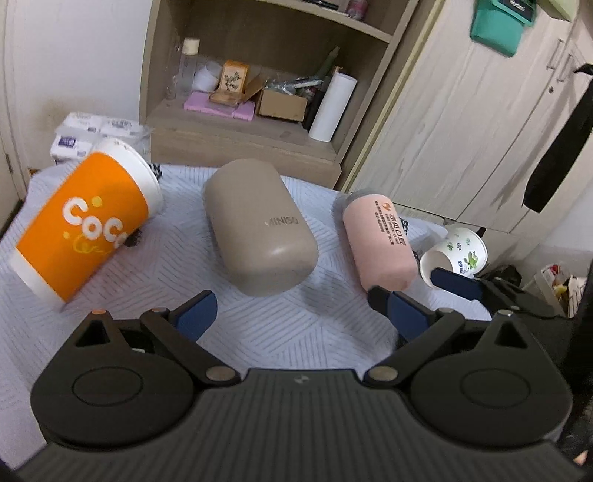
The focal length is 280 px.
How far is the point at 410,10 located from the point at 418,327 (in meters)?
0.578

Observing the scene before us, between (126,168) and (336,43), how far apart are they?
72.6 centimetres

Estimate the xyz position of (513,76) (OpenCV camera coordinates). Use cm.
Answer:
(48.8, -35.1, 41.5)

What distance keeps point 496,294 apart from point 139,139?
82.9cm

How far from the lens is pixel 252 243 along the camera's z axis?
0.191m

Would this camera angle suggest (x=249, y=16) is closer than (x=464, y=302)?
No

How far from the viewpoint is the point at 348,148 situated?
63.9 centimetres

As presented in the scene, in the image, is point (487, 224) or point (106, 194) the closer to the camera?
point (106, 194)

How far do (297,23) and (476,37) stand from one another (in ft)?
1.573

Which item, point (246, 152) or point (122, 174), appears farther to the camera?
point (246, 152)

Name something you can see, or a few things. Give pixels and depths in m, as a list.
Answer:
- orange CoCo paper cup (85, 226): 0.153 m
- cloth-covered table (259, 334): 0.210 m
- pink tumbler (378, 241): 0.260 m
- beige Miniso tumbler (259, 230): 0.194 m

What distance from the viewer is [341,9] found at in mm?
581

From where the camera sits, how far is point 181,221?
0.254 metres

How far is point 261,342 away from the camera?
206mm

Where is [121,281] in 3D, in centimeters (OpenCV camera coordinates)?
(-14.9, 4.4, 19.3)

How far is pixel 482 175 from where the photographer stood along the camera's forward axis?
2.063ft

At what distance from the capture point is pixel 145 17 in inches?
22.53

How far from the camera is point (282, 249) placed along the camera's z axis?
0.629ft
